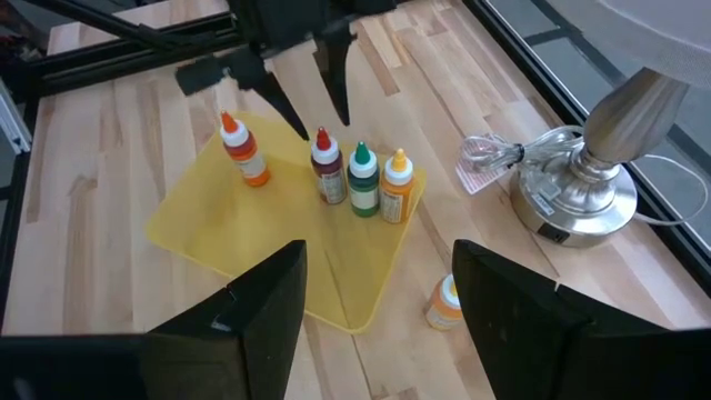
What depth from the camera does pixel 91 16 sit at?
503 millimetres

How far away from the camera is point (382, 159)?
0.48 meters

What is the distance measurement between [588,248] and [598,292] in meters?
0.05

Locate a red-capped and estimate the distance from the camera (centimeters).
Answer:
(326,167), 38.0 centimeters

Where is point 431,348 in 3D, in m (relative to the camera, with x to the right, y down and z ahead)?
(0.079, 0.150, 0.361)

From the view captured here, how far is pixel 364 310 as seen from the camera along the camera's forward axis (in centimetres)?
38.2

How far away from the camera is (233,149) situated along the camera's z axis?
397 millimetres

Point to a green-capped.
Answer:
(363, 179)

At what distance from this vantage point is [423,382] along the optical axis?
345mm

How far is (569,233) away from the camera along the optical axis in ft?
1.24

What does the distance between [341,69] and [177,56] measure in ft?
1.39

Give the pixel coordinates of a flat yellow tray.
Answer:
(253, 226)

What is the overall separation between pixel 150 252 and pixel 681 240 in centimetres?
59.3

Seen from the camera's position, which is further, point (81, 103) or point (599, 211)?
point (81, 103)

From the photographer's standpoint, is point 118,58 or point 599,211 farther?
point 118,58

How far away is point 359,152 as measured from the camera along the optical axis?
1.156ft

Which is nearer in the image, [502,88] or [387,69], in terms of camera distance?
[502,88]

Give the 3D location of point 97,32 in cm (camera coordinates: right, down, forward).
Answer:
(-45.8, -29.6, 64.1)

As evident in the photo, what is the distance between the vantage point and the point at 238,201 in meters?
0.46

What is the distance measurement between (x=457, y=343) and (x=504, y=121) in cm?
30.3
